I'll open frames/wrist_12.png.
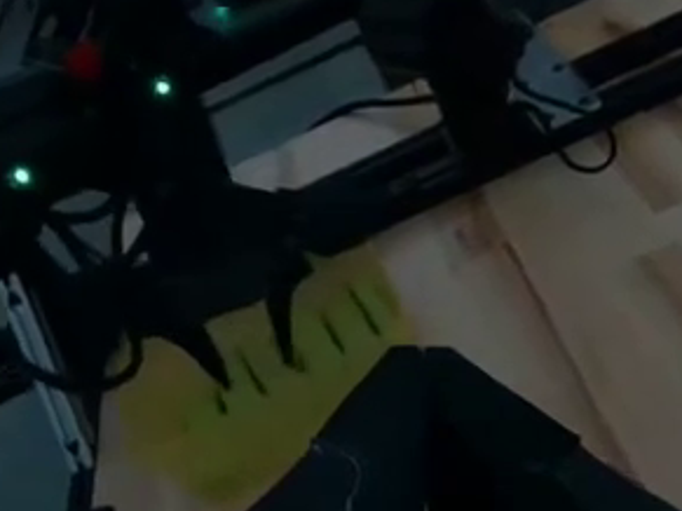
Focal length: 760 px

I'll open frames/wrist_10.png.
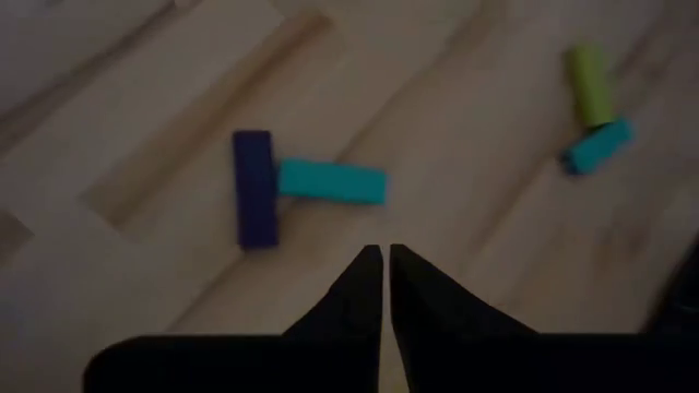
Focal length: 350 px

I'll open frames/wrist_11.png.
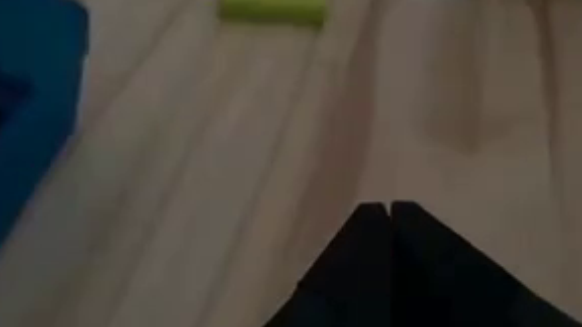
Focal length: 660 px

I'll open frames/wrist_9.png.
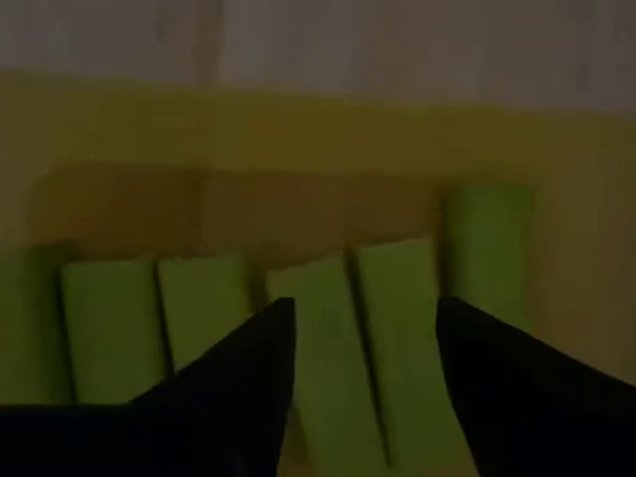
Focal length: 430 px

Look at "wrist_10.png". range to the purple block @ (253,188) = 9 in
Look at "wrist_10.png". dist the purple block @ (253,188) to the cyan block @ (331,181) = 2 in
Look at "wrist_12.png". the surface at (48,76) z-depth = 14 in
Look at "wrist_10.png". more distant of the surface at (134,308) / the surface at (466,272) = the surface at (466,272)
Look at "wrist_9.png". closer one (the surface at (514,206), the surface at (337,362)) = the surface at (337,362)
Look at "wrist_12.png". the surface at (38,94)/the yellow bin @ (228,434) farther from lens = the yellow bin @ (228,434)
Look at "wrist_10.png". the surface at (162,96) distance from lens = 9 in
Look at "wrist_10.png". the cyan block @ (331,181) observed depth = 9 in
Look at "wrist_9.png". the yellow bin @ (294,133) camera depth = 6 in
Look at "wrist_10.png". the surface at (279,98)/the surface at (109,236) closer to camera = the surface at (109,236)
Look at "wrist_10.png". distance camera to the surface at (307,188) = 9 in
